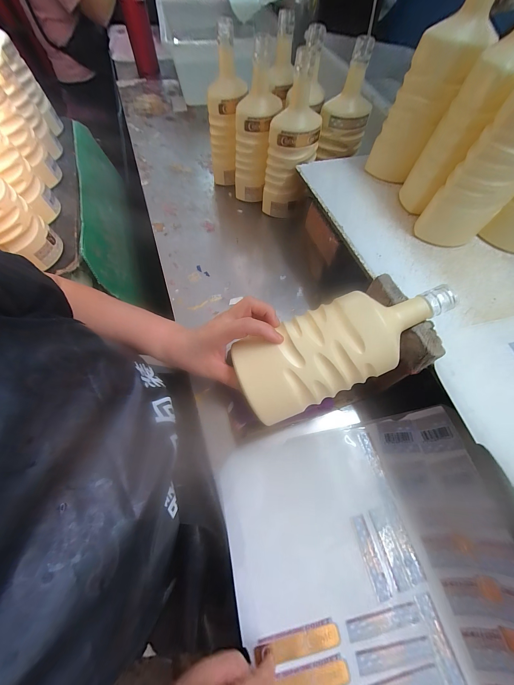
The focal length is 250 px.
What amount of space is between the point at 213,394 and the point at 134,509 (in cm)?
19.9

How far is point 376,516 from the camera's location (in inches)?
12.63

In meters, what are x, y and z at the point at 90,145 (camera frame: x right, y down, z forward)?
(-0.453, -0.534, 0.675)

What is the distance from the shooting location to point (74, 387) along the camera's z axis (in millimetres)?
217

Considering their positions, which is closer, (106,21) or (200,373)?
(200,373)

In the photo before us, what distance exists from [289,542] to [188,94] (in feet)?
3.357

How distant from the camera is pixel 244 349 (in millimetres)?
288

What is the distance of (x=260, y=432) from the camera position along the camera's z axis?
370 millimetres

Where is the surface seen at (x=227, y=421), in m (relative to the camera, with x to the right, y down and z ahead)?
(-0.044, 0.120, 0.376)

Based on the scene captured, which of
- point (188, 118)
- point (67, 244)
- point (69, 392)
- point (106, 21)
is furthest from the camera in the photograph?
point (106, 21)

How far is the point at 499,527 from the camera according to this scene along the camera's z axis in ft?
0.838

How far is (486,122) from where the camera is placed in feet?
0.974

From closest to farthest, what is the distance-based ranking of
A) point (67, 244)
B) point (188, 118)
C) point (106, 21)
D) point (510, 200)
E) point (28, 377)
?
point (28, 377) < point (510, 200) < point (67, 244) < point (188, 118) < point (106, 21)

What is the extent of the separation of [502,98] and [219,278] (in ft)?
1.421

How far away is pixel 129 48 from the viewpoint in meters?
0.763

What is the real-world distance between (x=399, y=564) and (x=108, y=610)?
31.7 cm

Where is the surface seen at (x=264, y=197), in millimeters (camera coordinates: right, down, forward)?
(16, -310, 529)

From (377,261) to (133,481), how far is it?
0.403 m

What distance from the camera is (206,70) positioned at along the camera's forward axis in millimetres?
556

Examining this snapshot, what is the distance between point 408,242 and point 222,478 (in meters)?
0.442

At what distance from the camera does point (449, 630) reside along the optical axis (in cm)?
27.4

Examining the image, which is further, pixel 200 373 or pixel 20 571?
pixel 200 373
